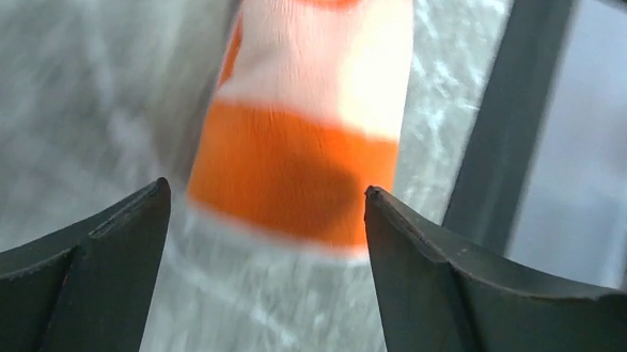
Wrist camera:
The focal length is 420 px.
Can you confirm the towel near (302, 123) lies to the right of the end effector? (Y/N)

Y

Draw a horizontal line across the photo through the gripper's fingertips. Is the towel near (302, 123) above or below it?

above

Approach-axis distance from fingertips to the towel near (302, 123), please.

19 mm

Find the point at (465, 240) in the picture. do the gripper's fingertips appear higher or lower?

higher

